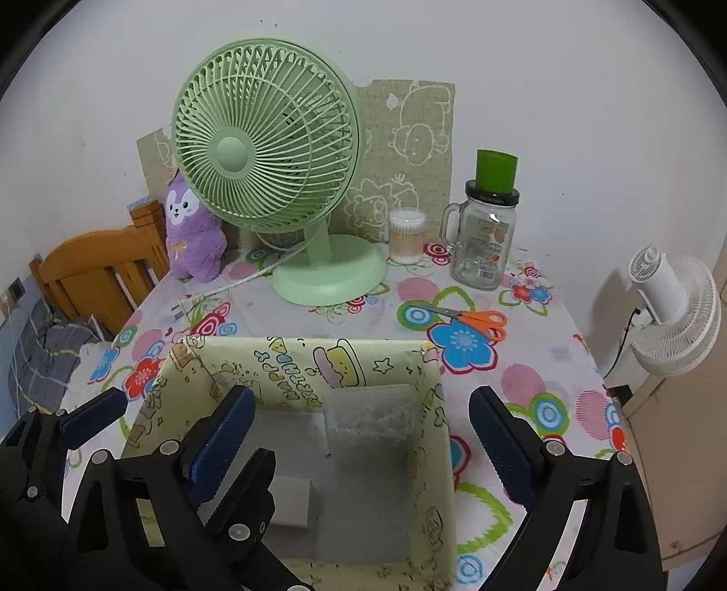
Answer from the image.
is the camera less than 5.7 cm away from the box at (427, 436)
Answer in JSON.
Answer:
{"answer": false}
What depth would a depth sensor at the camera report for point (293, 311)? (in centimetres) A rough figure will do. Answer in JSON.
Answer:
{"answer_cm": 36}
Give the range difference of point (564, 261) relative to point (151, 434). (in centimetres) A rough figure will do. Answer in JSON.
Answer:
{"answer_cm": 34}
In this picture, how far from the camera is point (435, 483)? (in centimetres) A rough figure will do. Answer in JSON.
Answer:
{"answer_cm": 11}
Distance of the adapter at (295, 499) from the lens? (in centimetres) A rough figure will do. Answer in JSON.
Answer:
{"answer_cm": 16}
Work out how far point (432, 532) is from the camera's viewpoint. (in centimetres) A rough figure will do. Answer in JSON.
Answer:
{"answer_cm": 10}
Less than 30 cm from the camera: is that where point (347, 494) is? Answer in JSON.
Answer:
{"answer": true}
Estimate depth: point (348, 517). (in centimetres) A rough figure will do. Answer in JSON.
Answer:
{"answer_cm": 17}
